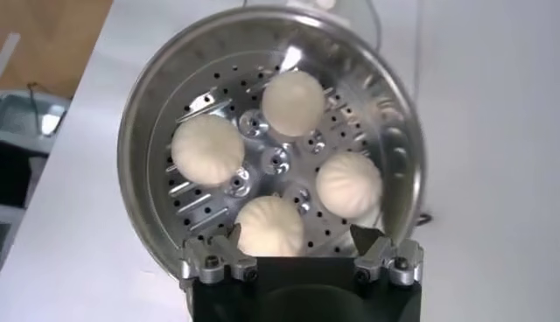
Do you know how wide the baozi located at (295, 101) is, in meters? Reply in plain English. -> The breadth of the baozi located at (295, 101) is about 0.073 m.
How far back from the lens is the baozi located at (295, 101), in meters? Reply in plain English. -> The range from the camera to the baozi located at (295, 101) is 0.313 m.
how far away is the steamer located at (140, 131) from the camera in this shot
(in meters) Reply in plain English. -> The steamer located at (140, 131) sits 0.274 m from the camera.
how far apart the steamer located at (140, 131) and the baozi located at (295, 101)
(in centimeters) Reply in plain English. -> The real-world distance between the steamer located at (140, 131) and the baozi located at (295, 101) is approximately 16.0 cm.
